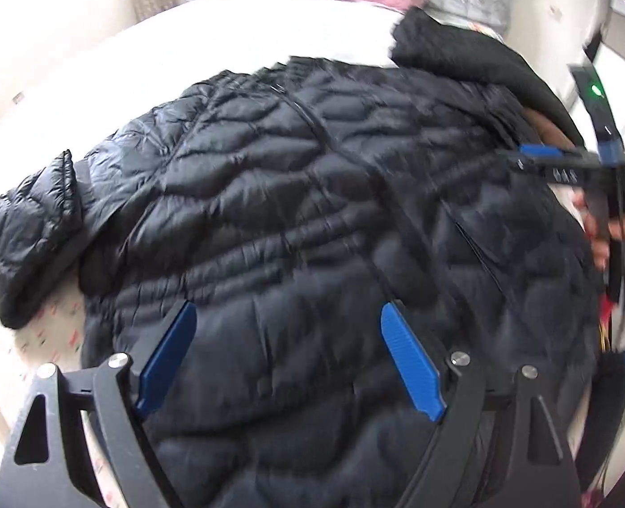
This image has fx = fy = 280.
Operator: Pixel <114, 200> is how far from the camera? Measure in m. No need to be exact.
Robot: 0.22 m
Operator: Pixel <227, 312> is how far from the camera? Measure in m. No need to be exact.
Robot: 0.19 m
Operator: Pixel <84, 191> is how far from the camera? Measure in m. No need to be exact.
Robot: 0.23 m
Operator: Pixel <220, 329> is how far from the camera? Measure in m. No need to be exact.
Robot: 0.18 m
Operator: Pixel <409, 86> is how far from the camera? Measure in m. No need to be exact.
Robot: 0.39 m
